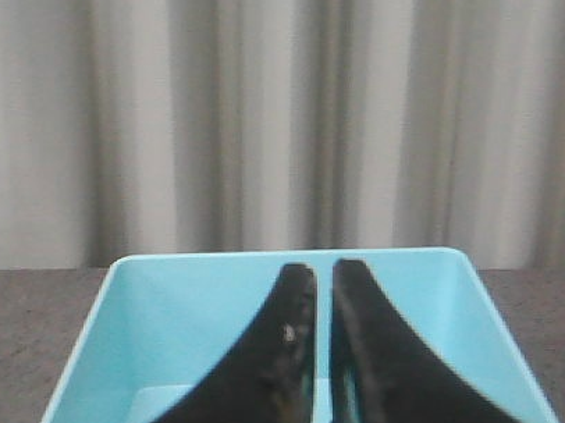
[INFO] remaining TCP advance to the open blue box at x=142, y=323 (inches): 11.9
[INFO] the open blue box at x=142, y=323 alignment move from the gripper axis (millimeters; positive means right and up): (-118, -204)
